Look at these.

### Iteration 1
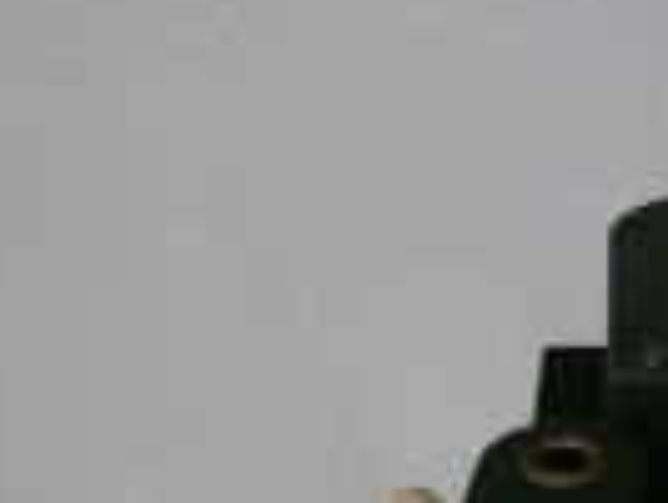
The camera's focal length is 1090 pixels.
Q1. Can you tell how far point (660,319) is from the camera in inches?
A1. 3.3 in


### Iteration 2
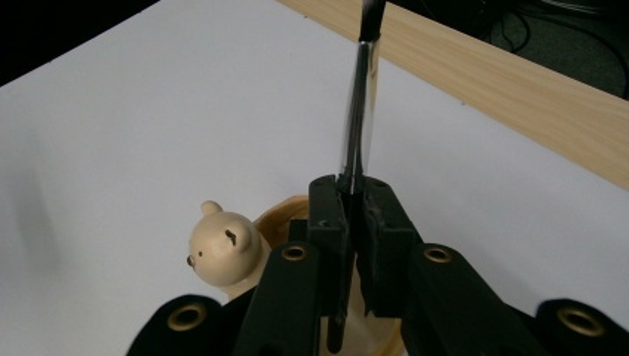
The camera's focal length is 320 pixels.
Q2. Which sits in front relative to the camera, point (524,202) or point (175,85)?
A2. Point (524,202)

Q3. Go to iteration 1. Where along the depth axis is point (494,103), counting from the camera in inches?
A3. 12.6 in


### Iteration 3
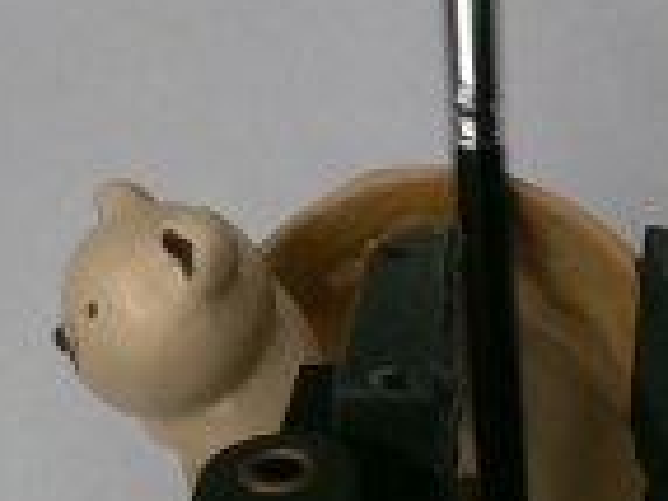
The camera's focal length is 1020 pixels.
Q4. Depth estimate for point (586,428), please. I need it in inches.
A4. 6.9 in

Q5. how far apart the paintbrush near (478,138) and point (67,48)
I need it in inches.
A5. 8.4 in

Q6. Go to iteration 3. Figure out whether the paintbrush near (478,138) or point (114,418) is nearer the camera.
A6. The paintbrush near (478,138)

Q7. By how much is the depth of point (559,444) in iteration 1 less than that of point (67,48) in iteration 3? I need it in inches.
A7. 9.2 in

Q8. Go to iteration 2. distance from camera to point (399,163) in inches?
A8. 9.1 in

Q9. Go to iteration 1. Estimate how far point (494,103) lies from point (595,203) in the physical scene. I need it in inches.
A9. 1.9 in

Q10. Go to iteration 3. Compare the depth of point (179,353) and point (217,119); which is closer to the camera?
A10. Point (179,353)

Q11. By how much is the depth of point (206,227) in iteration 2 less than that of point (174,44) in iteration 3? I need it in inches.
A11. 7.2 in

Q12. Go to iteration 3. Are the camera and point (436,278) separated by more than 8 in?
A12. No

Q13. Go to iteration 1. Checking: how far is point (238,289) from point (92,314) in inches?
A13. 1.7 in

